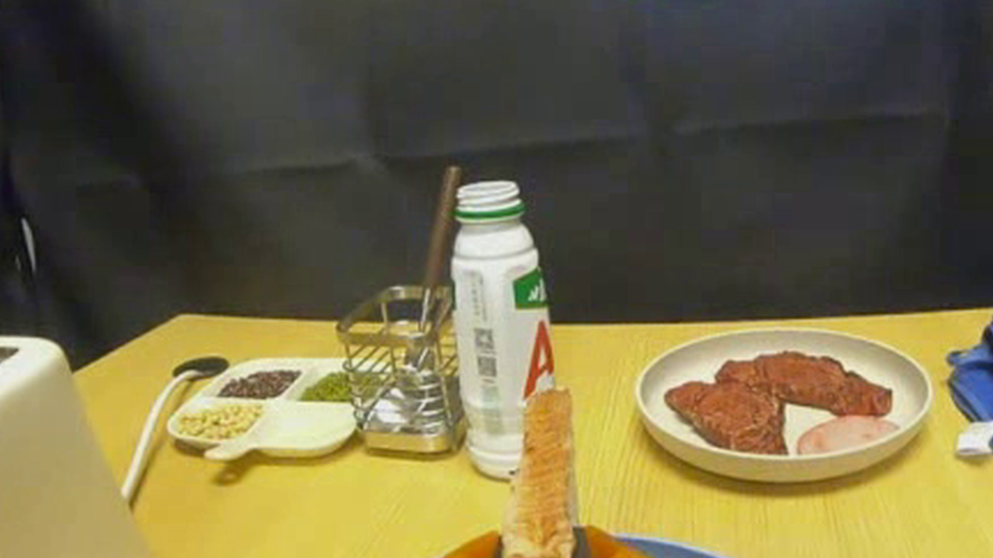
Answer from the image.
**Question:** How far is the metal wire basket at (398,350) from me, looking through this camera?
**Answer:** 49.0 centimeters

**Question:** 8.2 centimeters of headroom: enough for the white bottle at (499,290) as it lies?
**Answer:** no

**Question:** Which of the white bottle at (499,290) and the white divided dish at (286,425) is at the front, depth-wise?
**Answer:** the white bottle

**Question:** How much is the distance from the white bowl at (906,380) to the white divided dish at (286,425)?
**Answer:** 45.1 centimeters

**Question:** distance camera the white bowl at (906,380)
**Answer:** 48.5 centimeters

